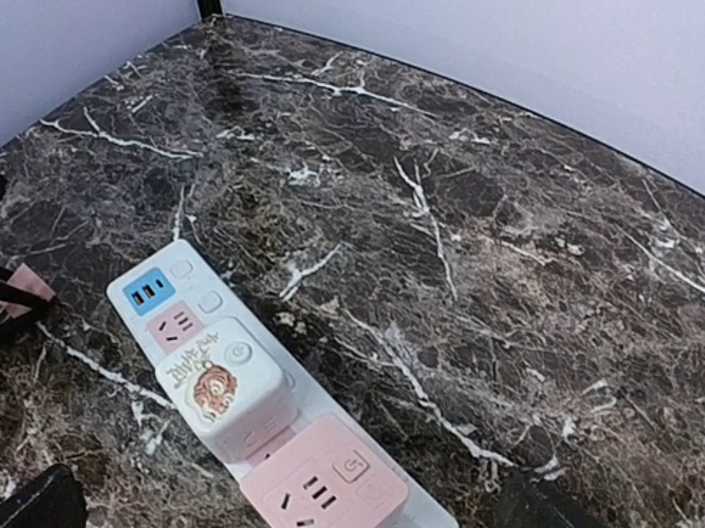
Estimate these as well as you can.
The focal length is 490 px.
Operator: Someone faces the lens and wants the white power strip at pixel <175, 279>. Starting from the pink power strip at pixel <325, 491>, which way should they reach, their left or right?
Robot: Right
Operator: Suppose the robot wants the white plug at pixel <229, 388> dead centre in its view. Should it rotate the camera left or right?
Robot: Left
Operator: Treated as a south-up map, would the white power strip at pixel <175, 279> lie to the south of the white plug?
Robot: Yes
Operator: To pan the camera from the pink power strip at pixel <325, 491> toward the white power strip at pixel <175, 279>, which way should it not turn, left or right?
Robot: Right
Operator: If the image were mirrored left to right before planning, on which side, right or left, would the white plug appear?
Robot: Right
